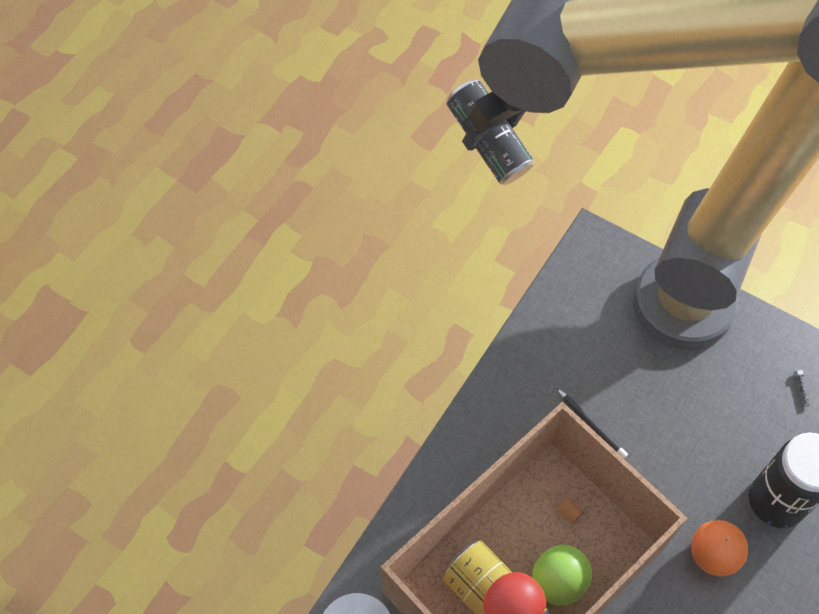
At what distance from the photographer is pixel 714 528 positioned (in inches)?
52.38

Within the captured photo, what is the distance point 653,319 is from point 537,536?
0.342m

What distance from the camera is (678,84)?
263.8cm

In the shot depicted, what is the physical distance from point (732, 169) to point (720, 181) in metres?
0.035

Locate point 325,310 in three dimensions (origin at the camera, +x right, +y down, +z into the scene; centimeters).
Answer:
(-17.9, 0.8, 233.9)

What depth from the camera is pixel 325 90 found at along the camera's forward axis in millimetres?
2623

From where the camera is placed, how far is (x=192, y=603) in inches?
80.41

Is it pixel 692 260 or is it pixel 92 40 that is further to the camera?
pixel 92 40

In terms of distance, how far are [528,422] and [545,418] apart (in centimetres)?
12.8

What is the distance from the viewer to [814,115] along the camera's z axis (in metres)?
1.084

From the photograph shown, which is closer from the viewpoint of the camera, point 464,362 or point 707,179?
point 464,362

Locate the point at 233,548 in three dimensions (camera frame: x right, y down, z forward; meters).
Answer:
(-0.337, 0.462, 2.092)

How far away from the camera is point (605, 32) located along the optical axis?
1.100 m

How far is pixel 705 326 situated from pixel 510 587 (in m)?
0.489

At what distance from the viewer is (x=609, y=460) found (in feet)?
4.347

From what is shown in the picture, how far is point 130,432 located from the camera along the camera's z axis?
2203 mm

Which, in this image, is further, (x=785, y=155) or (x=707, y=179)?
(x=707, y=179)
